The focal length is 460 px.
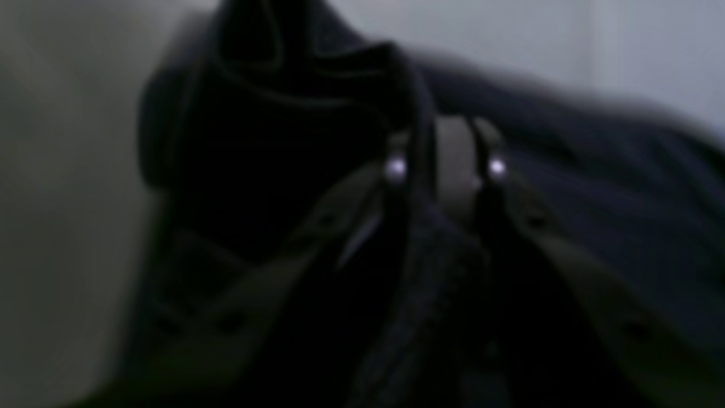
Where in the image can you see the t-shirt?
(646, 243)

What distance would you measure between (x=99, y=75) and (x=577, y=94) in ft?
0.744

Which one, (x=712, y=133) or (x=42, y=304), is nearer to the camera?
(x=42, y=304)

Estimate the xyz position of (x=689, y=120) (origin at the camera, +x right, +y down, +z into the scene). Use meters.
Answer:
(0.196, -0.050, 0.249)

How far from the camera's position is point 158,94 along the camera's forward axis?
0.665 feet

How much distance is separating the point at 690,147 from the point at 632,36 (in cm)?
7.8

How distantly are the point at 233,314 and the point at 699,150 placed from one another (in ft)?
0.900

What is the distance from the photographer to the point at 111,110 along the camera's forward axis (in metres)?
0.201

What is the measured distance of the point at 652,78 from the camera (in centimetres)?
25.5

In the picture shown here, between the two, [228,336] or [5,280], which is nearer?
[228,336]

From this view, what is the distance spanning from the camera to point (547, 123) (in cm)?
22.5

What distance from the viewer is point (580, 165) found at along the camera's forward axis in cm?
22.4

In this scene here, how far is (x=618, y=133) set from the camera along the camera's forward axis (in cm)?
23.1

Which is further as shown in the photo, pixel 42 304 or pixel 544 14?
pixel 544 14

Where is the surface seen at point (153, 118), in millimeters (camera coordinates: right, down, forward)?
(-82, -35, 199)

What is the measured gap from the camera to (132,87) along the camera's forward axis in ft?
0.668

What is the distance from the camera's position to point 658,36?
0.262 meters

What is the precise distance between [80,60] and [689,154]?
301 mm
